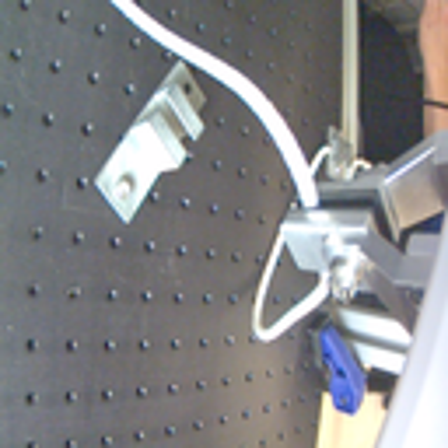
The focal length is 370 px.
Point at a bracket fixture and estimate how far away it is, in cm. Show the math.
Location: (148, 138)
Opposite edges: (130, 126), (181, 162)
Size in pixels = √((181 - 130)² + (162 - 126)²) = 62 px
Real size ≈ 3.7 cm
Distance from the camera = focal length × real size / size in pixels = 370 × 3.7 / 62 = 22.1 cm
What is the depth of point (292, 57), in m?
0.321
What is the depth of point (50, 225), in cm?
19.7
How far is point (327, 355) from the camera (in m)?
0.342
